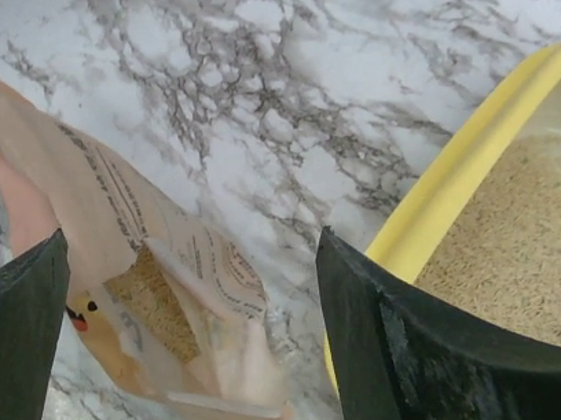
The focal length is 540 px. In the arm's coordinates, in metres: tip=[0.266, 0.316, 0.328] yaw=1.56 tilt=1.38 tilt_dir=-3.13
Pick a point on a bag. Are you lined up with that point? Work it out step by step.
Bag: at (208, 358)
Where the gripper would land, going straight down: (236, 359)
Offset right in the picture ~ -0.016 m
Offset up in the picture ~ 0.001 m
Picture right, in the arm's axes = (cos(yaw), sin(yaw)) = (cos(1.56), sin(1.56)) = (0.011, 1.000)
Picture up, in the arm's axes = (-sin(yaw), cos(yaw)) = (-1.000, 0.011)
Move = offset right * picture right + offset up * picture up = -0.016 * (0.011, 1.000) + 0.001 * (-1.000, 0.011) = (-0.001, -0.016) m
Target = tip + move = (0.266, 0.316) + (-0.001, -0.016) = (0.265, 0.300) m
Length of the move = sqrt((-0.001)**2 + (-0.016)**2) = 0.016 m
Lined up (within 0.02 m)? 0.016 < 0.02, so yes
